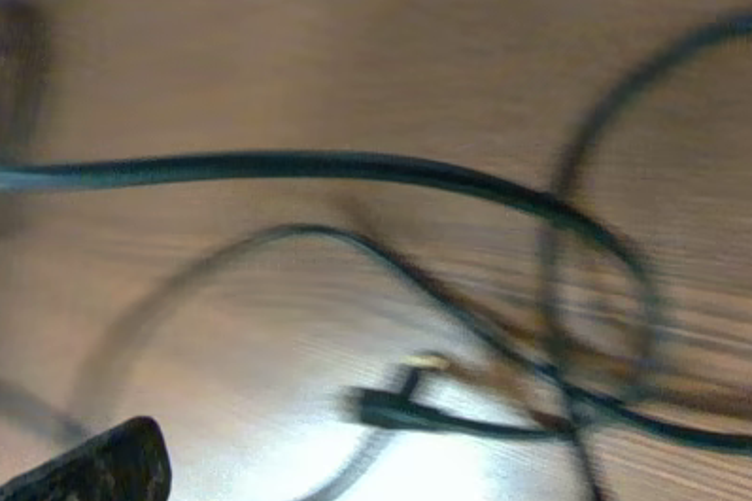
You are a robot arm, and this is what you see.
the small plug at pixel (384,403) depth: 27.5 centimetres
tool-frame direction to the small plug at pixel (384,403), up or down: down
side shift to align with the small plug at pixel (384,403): left by 3.9 centimetres
